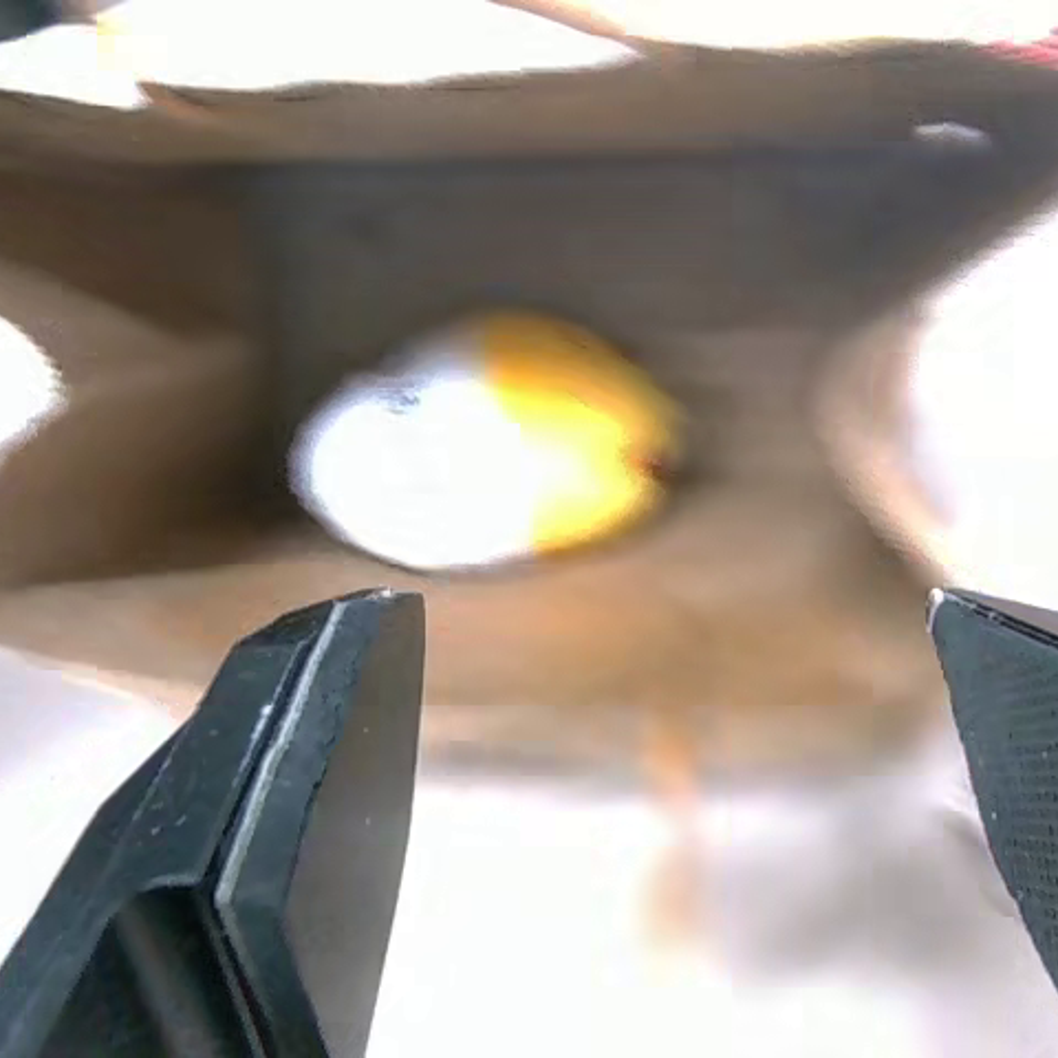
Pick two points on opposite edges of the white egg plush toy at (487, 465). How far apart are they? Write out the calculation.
Real size ~ 5.9 cm
Edge pixels: (459, 322), (507, 562)
Size in pixels = sqrt((507 - 459)**2 + (562 - 322)**2) = 245 px
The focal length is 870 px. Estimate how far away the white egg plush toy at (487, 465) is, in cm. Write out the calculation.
Distance from the camera = focal length * real size / size in pixels = 870 * 5.9 / 245 = 21.0 cm
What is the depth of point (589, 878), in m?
0.177
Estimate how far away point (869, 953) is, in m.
0.159
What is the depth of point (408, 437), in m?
0.203
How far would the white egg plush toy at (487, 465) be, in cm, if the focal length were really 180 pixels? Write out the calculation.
Distance from the camera = focal length * real size / size in pixels = 180 * 5.9 / 245 = 4.3 cm
